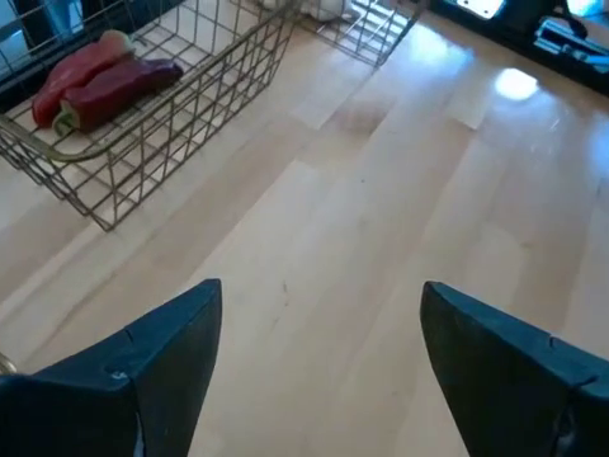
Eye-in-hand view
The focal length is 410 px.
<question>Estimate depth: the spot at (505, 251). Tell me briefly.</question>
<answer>I'd estimate 39.5 cm.</answer>
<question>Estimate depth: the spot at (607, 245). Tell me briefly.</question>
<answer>I'd estimate 42.4 cm.</answer>
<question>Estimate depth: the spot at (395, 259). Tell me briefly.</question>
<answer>I'd estimate 36.7 cm.</answer>
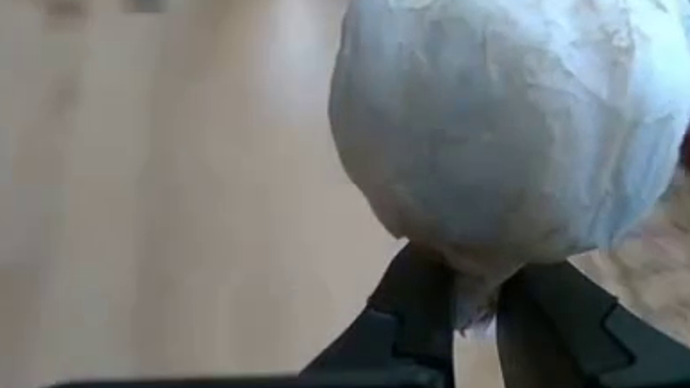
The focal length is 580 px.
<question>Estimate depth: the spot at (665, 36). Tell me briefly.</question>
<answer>I'd estimate 7.1 cm.</answer>
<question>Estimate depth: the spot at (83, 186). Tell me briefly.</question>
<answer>I'd estimate 35.9 cm.</answer>
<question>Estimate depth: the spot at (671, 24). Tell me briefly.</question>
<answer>I'd estimate 7.3 cm.</answer>
